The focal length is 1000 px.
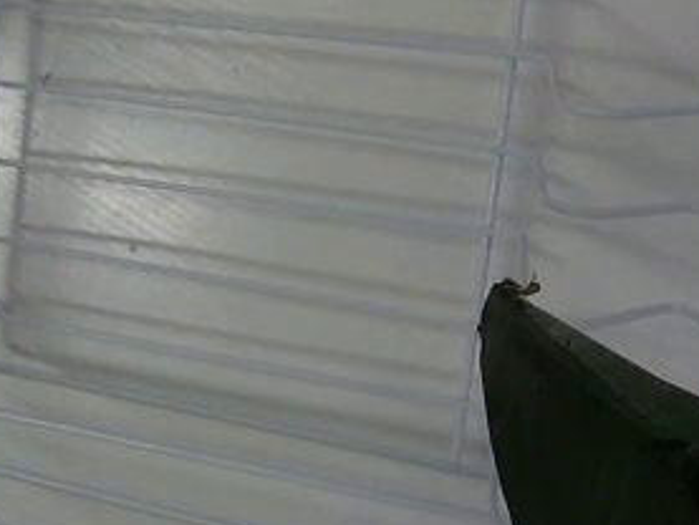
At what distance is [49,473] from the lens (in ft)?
1.32

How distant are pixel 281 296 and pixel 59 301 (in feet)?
0.30

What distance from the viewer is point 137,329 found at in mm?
386

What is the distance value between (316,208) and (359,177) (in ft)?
0.06

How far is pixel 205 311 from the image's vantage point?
38.0 cm

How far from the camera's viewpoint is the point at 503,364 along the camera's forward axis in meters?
0.14

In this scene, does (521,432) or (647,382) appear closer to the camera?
(647,382)

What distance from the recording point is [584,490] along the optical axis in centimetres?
11.2

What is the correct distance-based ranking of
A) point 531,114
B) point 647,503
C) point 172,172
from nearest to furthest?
point 647,503
point 531,114
point 172,172

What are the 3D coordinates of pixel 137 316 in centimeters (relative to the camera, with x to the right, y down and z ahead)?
(-8.3, 2.1, 38.5)

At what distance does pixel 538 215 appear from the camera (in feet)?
1.17

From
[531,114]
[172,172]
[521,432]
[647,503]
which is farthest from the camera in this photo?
[172,172]

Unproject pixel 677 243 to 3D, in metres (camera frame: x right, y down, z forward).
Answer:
(0.109, -0.007, 0.350)

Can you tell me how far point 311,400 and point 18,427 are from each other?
12.5 cm

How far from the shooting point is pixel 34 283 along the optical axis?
39.0cm

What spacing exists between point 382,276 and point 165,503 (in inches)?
5.04

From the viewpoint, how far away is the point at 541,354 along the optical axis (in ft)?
0.41

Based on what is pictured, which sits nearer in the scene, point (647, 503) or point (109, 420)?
point (647, 503)

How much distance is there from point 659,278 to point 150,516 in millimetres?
213

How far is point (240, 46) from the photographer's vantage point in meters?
0.36

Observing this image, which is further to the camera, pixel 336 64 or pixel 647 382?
pixel 336 64

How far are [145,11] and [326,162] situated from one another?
3.54 inches

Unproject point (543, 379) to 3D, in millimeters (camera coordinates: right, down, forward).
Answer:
(23, 14, 125)
